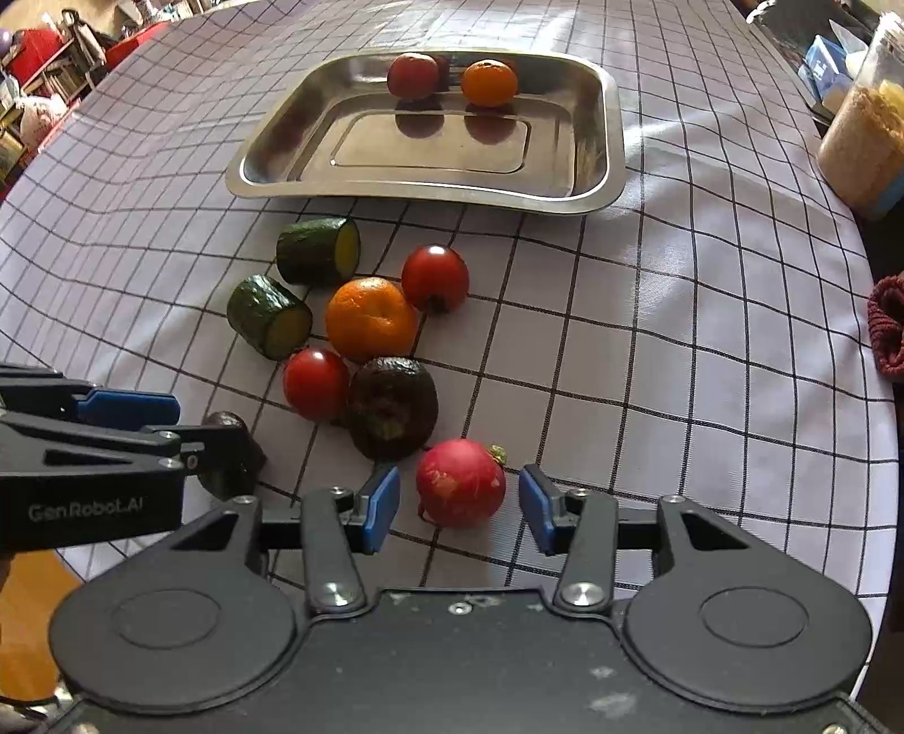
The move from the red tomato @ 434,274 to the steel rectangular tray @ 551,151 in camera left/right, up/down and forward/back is 7.4 centimetres right, 10.6 centimetres up and 6.4 centimetres forward.
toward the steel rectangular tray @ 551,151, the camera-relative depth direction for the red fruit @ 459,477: farther
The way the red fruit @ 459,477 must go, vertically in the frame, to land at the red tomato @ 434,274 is up.
